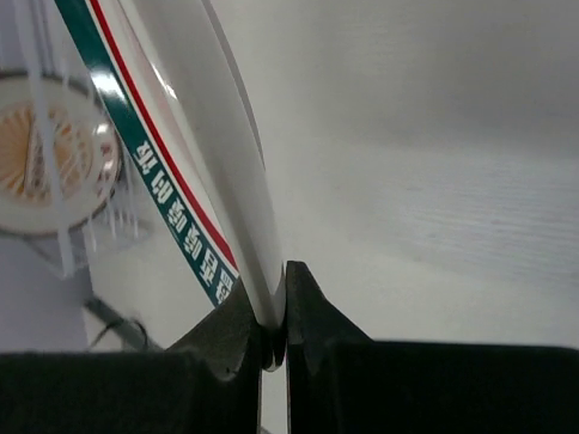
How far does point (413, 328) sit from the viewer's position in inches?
12.13

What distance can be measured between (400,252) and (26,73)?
48.6 cm

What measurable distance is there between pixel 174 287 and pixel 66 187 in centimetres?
18.6

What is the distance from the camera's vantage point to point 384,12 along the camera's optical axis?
270 mm

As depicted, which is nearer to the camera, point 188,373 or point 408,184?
point 188,373

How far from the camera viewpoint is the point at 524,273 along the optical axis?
0.244 metres

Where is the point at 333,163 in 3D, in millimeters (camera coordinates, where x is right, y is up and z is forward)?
(30, 38, 330)

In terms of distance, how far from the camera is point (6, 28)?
74.7 centimetres

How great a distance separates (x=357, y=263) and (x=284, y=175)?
92mm

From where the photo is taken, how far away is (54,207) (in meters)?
0.585

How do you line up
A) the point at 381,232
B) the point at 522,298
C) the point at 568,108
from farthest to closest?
the point at 381,232, the point at 522,298, the point at 568,108

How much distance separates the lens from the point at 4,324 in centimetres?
82.2

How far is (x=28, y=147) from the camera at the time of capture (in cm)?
55.8

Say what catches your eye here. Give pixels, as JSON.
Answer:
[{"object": "green-and-red plate", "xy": [177, 135]}]

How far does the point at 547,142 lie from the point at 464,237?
0.068 m

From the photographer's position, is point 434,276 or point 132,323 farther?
point 132,323

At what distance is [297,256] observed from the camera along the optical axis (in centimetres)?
38.2

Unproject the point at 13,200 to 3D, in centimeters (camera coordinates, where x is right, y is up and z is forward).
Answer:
(-34.1, 2.1, 56.9)
